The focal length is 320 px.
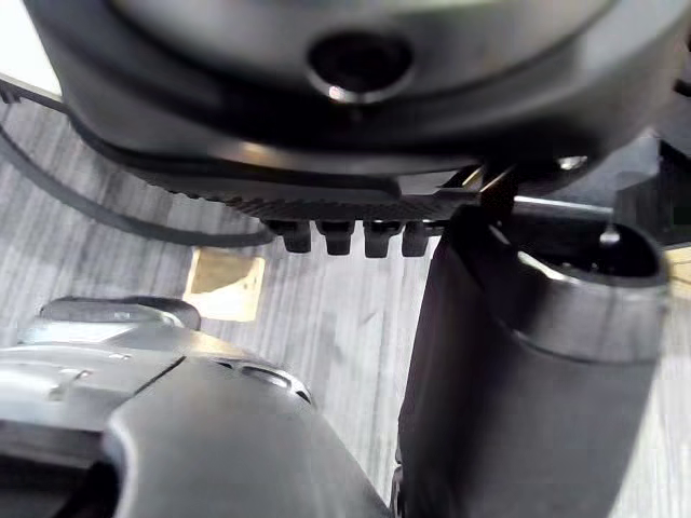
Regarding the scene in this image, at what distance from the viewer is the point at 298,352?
610mm

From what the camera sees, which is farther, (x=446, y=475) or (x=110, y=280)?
(x=110, y=280)

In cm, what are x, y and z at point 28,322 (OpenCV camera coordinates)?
(-48.1, 6.5, 45.8)

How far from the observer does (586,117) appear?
0.045 meters

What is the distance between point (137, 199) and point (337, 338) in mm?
422

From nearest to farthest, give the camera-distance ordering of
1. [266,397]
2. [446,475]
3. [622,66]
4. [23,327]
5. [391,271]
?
[622,66] < [446,475] < [266,397] < [23,327] < [391,271]

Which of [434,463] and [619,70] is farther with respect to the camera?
[434,463]

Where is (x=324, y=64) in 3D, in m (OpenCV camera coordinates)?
(-0.005, -0.028, 0.042)

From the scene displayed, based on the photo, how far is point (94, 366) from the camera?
82 mm

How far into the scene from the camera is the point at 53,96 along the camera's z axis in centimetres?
20.4

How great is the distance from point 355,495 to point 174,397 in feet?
0.159

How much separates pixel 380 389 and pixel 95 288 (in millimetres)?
532

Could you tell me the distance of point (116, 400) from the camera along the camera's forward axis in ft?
0.207

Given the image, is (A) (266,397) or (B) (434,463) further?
(A) (266,397)

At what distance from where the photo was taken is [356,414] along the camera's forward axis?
0.648m

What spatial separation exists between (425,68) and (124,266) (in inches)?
23.86

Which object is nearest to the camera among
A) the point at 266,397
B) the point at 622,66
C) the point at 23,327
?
the point at 622,66

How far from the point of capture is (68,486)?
0.196ft

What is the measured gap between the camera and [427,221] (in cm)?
9.0

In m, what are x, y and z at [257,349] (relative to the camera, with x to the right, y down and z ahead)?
(-0.186, 0.131, 0.582)

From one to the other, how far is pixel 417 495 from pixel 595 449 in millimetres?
37

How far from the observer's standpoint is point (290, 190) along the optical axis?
2.43 inches

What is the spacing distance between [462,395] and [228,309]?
0.568 m
